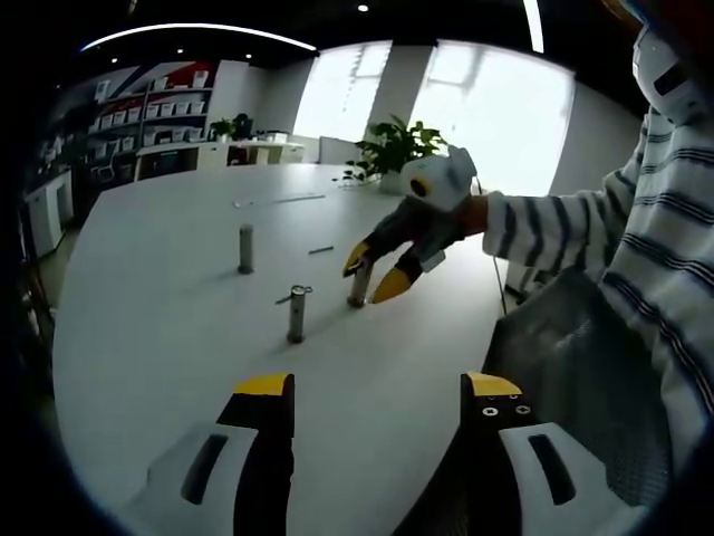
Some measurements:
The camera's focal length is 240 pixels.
**Question:** What's the z-distance of point (507, 149) from the camera?
A: 656.7 centimetres
B: 195.4 centimetres
C: 358.2 centimetres
D: 106.6 centimetres
**Answer:** B: 195.4 centimetres

**Question:** How far would I have to move to get from point (350, 322) to point (257, 288) in a straight line?
A: 23.6 centimetres
B: 12.8 centimetres
**Answer:** B: 12.8 centimetres

**Question:** farther from camera: point (363, 77) or point (444, 426)?
A: point (444, 426)
B: point (363, 77)
**Answer:** B: point (363, 77)

**Question:** ok so point (257, 288) and point (552, 380), which one is further away from the camera in this shot
A: point (257, 288)
B: point (552, 380)
**Answer:** A: point (257, 288)

